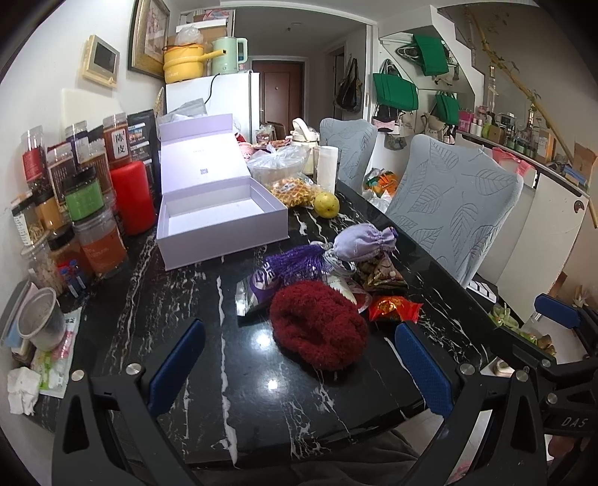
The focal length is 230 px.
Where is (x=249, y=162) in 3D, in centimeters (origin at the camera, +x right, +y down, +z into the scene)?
(-12.1, -22.9, 54.1)

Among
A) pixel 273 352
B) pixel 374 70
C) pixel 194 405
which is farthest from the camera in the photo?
pixel 374 70

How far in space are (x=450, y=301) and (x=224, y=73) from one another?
4.367 feet

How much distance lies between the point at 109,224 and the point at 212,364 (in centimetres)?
28.7

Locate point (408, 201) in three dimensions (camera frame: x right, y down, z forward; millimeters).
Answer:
(372, -172, 691)

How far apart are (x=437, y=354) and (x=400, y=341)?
0.094 ft

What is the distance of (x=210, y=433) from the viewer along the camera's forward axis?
145mm

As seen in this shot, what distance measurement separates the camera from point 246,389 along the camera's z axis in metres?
0.19

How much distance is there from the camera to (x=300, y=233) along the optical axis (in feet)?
1.41

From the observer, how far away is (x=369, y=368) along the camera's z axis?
0.21 m

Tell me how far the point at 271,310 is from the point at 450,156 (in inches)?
28.02

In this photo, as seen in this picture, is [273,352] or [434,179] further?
[434,179]

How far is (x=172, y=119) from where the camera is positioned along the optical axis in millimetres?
620

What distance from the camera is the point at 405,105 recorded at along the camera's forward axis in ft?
5.14

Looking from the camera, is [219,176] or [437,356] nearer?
[437,356]

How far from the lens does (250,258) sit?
0.36 m

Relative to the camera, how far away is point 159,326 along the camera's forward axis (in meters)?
0.24
